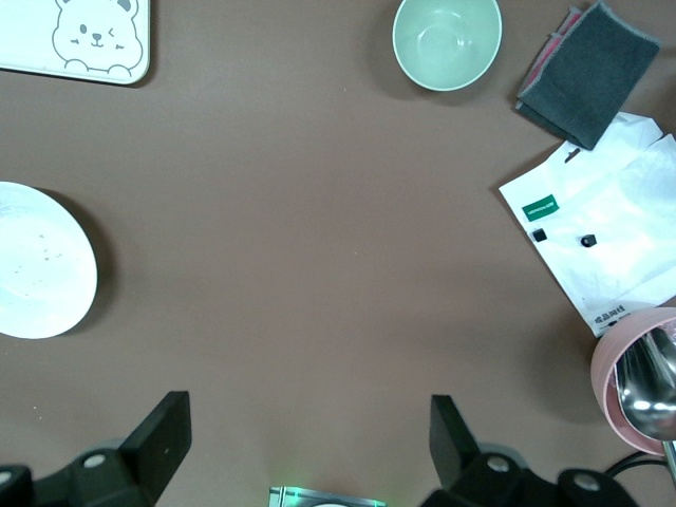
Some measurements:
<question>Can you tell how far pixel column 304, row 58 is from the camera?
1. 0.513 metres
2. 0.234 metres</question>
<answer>1</answer>
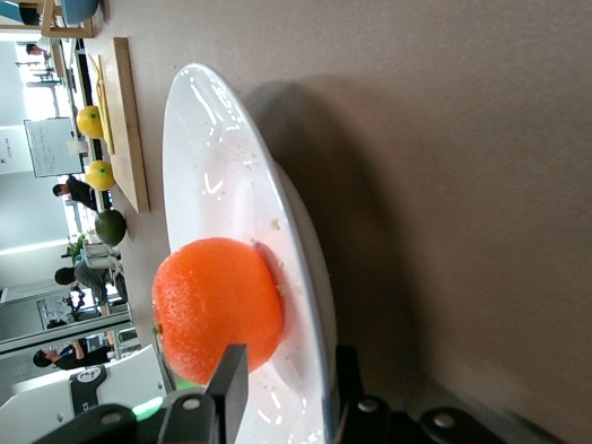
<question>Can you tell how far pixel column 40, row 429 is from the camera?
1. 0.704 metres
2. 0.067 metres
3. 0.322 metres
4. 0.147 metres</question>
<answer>1</answer>
